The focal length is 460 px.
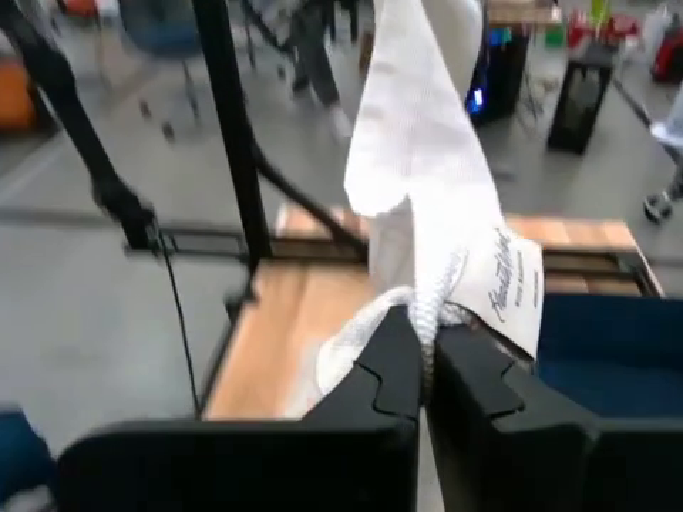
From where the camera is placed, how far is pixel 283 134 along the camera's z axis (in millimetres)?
2929

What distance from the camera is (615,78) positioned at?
138.36 inches

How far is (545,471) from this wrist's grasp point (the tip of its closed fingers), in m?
0.064

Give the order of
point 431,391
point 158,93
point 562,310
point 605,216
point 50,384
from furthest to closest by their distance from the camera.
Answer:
point 158,93, point 605,216, point 50,384, point 562,310, point 431,391

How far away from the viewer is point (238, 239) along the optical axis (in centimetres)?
94.5

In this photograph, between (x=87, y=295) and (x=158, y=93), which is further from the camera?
(x=158, y=93)

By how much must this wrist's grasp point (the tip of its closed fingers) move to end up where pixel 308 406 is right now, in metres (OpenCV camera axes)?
(-0.066, 0.204, 0.571)

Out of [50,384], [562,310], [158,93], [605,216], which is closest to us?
[562,310]

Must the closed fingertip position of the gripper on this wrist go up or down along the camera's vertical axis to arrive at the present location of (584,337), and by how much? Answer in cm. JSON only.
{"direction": "down", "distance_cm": 10.8}

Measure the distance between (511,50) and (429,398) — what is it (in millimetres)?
3157

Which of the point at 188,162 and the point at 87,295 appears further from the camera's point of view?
the point at 188,162

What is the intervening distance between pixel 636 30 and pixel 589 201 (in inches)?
84.37

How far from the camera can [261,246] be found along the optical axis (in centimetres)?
90.5

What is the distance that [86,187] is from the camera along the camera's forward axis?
2501 millimetres

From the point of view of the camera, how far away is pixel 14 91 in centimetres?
270.7

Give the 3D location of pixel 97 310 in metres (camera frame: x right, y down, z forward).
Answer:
(-0.952, 0.215, 1.846)

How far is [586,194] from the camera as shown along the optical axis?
2.428 meters

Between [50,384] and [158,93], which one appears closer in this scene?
[50,384]

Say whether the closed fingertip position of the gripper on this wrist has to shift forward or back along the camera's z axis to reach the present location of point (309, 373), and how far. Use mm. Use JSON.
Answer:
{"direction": "forward", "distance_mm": 615}

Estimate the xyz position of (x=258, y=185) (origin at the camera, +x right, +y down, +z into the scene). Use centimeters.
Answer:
(-14.8, -12.7, 83.1)

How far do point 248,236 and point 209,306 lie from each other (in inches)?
39.76

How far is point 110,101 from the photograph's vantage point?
3.331 m

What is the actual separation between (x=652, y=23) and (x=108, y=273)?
14.010 ft

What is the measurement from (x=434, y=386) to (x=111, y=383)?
5.784ft

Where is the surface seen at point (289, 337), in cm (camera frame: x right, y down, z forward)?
(-8.6, 13.8, 78.0)

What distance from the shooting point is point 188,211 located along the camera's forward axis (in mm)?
2354

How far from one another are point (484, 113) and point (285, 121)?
4.378ft
